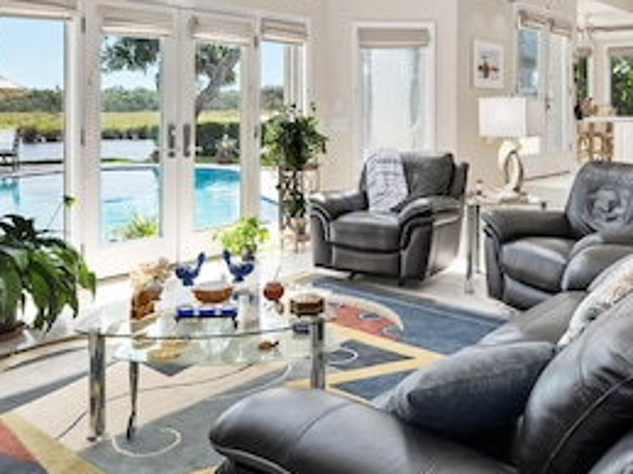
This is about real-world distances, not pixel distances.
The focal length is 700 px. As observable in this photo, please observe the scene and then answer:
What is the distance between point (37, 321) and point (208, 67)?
2748mm

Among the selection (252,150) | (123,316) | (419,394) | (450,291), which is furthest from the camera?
(252,150)

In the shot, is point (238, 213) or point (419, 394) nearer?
point (419, 394)

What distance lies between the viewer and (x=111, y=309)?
307 centimetres

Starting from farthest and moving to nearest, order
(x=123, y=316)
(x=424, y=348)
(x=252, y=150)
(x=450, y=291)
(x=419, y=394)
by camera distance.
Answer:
(x=252, y=150) > (x=450, y=291) > (x=424, y=348) > (x=123, y=316) > (x=419, y=394)

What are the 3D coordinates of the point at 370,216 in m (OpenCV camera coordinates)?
(0.39, -0.16, 4.88)

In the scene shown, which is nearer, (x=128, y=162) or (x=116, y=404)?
(x=116, y=404)

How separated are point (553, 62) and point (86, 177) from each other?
5368 mm

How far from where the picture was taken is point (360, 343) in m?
3.73

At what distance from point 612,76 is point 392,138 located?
20.0 feet

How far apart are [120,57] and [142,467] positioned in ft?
11.2

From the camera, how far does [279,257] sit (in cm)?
598

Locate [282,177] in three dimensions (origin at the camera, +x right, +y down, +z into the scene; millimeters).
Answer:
(-281, -550, 6130)

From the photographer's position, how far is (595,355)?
124cm

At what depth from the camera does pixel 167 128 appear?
5465 mm

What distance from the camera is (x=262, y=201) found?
6292mm

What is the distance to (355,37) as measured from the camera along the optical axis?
20.9ft

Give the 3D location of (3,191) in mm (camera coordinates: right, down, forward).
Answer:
(-2013, -327, 4742)

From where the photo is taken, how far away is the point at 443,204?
4.80 metres

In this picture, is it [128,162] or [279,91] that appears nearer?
[128,162]

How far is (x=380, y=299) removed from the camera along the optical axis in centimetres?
458

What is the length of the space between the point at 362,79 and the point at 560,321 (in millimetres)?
4320

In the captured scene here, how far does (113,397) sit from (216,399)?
1.46ft
